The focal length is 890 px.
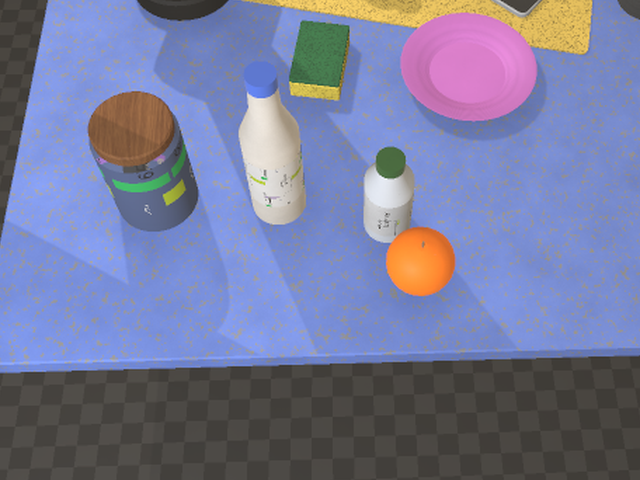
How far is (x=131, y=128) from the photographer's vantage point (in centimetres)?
88.8

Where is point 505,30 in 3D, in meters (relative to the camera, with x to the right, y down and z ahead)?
(0.232, -0.263, 1.095)

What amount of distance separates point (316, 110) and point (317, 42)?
83 millimetres

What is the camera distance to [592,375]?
1.663 meters

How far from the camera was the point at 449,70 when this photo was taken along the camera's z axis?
3.557 ft

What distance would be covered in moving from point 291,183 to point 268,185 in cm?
2.4

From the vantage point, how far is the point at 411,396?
166.0 cm

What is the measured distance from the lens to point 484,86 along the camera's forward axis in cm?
107.2

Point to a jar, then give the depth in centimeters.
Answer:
(143,160), 88.0 centimeters

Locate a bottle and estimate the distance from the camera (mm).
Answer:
(388,195), 901 mm

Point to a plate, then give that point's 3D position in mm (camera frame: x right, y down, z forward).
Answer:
[468,66], at (183, -214, 1086)

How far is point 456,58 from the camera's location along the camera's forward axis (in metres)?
1.093

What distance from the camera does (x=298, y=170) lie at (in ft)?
3.047

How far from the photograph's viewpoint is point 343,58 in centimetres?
106.6

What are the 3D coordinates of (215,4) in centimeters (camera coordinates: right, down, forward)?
(-13.1, -29.6, 113.0)
